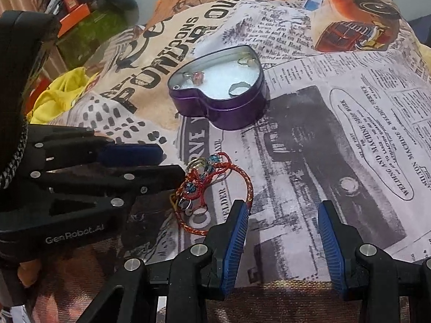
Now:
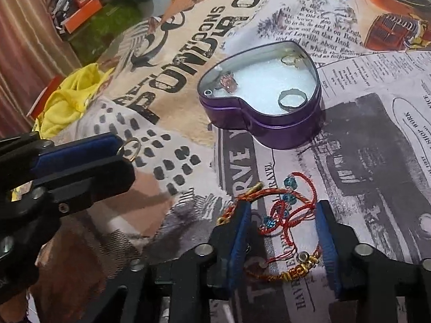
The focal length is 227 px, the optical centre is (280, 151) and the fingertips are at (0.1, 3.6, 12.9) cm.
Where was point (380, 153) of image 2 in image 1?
[311, 131]
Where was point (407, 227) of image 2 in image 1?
[328, 186]
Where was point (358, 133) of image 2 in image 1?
[295, 117]
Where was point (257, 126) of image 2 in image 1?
[211, 111]
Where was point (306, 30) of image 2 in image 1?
[263, 36]
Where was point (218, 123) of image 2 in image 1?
[183, 112]
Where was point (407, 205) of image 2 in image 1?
[330, 170]
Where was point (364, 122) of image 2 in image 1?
[302, 108]
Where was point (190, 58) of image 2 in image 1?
[165, 60]
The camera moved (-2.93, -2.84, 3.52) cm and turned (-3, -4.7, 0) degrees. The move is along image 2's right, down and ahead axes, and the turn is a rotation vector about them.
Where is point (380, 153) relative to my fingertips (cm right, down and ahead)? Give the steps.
Same point in image 1: (311, 131)
Lens distortion: too large to triangulate
Depth ≈ 14.9 cm
Right of the camera ≈ 7.0 cm
Down from the camera ≈ 0.1 cm
Offset = (right, down, depth) - fingertips = (7.0, 0.1, 14.9) - (0.1, 3.6, 12.9) = (6.9, -3.5, 2.0) cm
Between the fingers? no
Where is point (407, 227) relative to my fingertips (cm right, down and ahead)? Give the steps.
Same point in image 1: (328, 186)
Lens distortion: too large to triangulate
Depth ≈ 11.2 cm
Right of the camera ≈ 7.4 cm
Down from the camera ≈ 4.4 cm
Offset = (right, down, depth) - fingertips = (7.4, 4.4, 11.2) - (0.1, 3.6, 12.9) = (7.3, 0.8, -1.7) cm
Between the fingers? no
